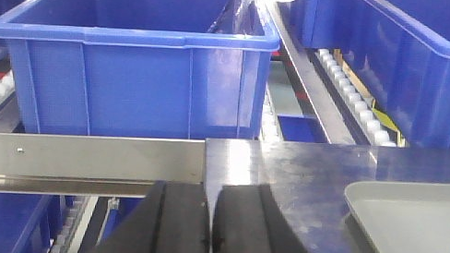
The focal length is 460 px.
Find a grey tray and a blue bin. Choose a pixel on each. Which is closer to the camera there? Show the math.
Grey tray: pixel (411, 222), depth ≈ 41.1 cm
Blue bin: pixel (114, 54), depth ≈ 56.0 cm
Comparison: 41.1 < 56.0
Answer: grey tray
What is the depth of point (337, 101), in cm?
84.3
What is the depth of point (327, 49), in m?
1.058
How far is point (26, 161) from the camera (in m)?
0.628
